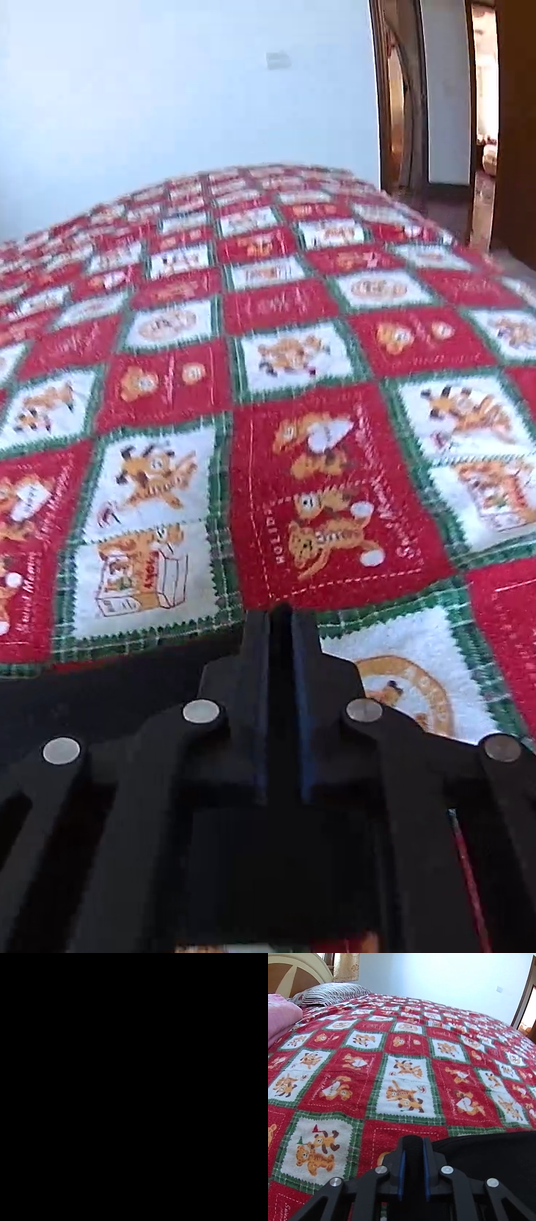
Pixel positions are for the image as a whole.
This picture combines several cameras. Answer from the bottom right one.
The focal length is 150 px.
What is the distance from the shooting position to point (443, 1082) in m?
0.235

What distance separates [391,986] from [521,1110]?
2.112m

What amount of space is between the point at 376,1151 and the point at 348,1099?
7.9 cm

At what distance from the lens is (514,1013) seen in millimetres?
1690

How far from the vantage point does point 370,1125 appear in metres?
0.157

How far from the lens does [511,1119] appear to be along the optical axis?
0.191 metres

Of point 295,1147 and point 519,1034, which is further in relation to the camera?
point 519,1034

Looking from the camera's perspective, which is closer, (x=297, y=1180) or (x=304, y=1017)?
(x=297, y=1180)

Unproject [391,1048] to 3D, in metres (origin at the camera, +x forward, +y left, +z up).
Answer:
(0.301, 0.022, 0.081)

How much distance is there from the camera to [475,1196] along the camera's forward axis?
0.052 metres

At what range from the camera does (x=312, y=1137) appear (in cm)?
13.3

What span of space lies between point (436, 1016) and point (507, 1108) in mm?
525

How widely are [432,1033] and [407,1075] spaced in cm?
21.8

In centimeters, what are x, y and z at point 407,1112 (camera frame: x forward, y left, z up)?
(17.8, -0.7, -3.1)

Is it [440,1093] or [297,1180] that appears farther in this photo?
[440,1093]

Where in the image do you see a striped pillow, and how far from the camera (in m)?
(334,992), 0.690 m

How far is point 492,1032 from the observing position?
0.651 meters

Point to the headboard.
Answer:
(273, 976)

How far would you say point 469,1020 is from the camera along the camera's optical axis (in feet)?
2.337
